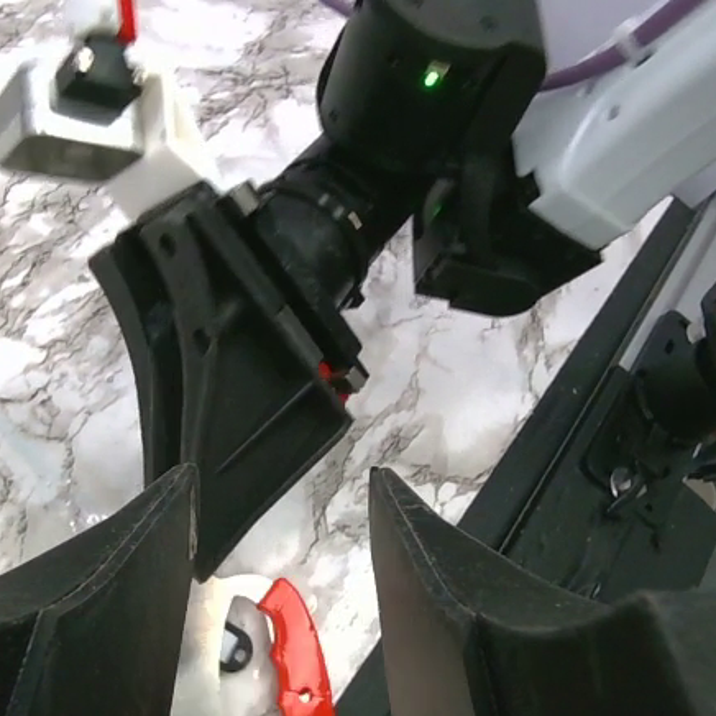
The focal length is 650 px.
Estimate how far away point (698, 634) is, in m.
0.032
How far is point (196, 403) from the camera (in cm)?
21.4
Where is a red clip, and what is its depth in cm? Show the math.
Location: (307, 705)
Endpoints: (281, 688), (328, 679)
Size in pixels = √((328 - 281)² + (688 - 679)²) = 48 px
Real size ≈ 2.5 cm
Distance = focal length × real size / size in pixels = 650 × 2.5 / 48 = 33.9 cm
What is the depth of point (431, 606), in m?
0.075
